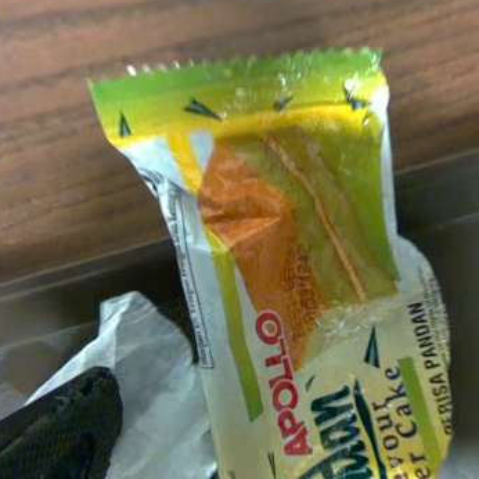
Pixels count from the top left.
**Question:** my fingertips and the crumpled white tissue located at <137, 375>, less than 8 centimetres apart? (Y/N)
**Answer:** Y

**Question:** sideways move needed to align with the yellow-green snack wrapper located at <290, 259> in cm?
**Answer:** left by 0.2 centimetres

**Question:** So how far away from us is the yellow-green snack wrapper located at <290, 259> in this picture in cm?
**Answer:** ~8.6 centimetres

